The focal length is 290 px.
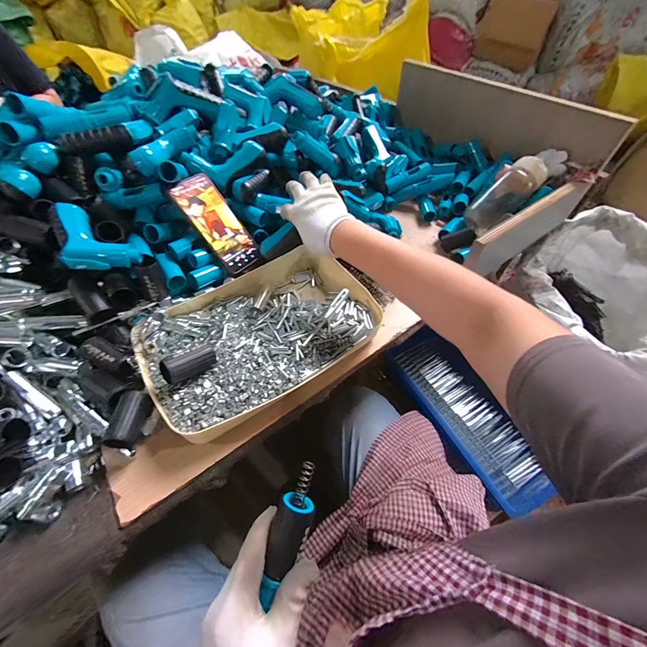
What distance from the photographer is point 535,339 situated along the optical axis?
0.872ft

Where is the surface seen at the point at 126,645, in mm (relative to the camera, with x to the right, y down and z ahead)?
(-254, 415, 378)

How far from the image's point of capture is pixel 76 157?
46.5 cm

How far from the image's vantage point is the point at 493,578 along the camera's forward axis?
198 mm

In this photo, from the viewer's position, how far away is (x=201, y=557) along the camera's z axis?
48.2 cm

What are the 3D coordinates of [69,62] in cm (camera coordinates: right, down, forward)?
(-137.1, -140.8, 158.3)

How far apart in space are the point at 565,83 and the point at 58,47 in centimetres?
291.4

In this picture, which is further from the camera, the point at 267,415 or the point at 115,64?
the point at 115,64

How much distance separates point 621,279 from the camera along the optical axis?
2.561ft

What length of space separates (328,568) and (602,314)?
0.922 metres

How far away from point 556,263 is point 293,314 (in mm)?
850

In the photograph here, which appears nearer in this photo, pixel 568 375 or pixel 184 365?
pixel 568 375

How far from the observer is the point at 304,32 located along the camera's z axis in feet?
4.010

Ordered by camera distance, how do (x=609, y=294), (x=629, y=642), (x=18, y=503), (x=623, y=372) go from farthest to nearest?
(x=609, y=294) > (x=18, y=503) > (x=623, y=372) > (x=629, y=642)

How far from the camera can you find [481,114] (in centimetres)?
69.4

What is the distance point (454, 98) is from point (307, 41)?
0.920m

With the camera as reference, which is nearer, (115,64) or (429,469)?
(429,469)

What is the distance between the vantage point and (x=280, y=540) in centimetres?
26.0

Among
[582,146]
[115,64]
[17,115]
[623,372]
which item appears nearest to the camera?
[623,372]

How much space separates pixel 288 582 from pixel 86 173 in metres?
0.622

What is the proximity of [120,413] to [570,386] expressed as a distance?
0.451m

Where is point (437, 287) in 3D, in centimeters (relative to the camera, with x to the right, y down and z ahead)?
(12.5, -4.0, 32.3)

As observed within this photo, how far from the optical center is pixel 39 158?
43.2 cm
